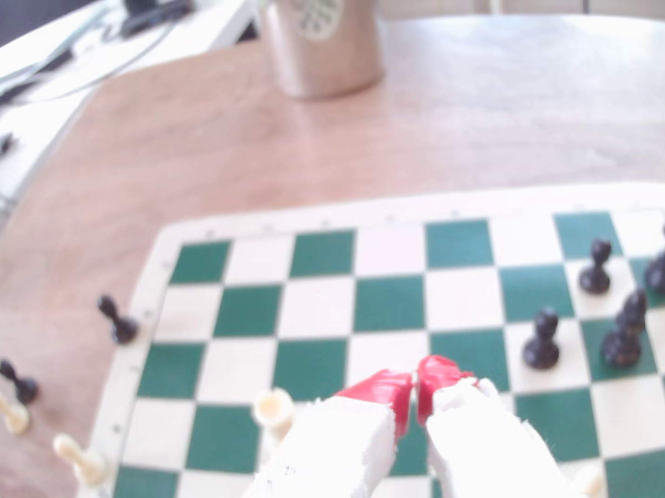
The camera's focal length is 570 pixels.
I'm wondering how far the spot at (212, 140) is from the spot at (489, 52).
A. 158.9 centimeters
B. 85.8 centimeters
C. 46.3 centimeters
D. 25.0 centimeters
D
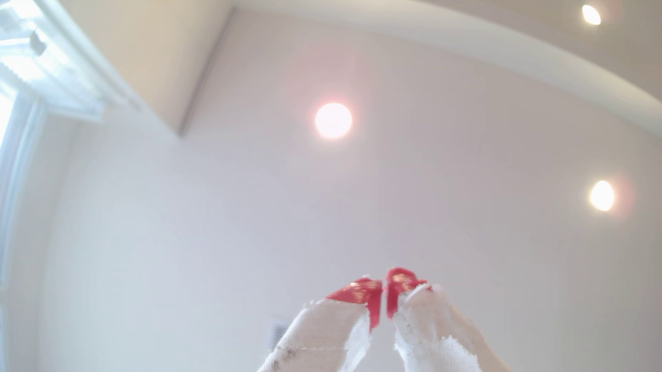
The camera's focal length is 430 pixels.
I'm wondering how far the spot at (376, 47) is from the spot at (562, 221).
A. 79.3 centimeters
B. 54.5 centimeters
B
